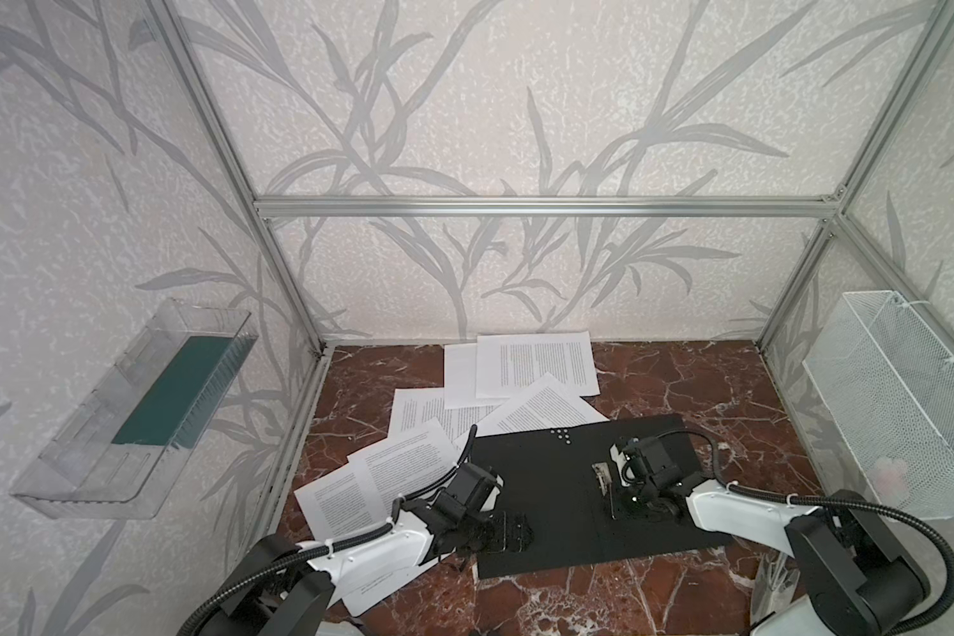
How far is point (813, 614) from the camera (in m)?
0.521
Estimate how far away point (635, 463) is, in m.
0.770
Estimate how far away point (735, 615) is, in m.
0.827
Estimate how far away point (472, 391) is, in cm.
112.7
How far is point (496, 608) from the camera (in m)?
0.830
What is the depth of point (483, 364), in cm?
119.0
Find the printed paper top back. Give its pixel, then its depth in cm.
(507, 364), 119.1 cm
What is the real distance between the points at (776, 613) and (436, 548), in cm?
45.4
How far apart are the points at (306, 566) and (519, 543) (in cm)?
38.0
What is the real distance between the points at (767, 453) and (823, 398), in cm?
20.4
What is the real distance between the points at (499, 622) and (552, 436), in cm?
39.8
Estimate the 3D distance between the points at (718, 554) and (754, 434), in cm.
31.3
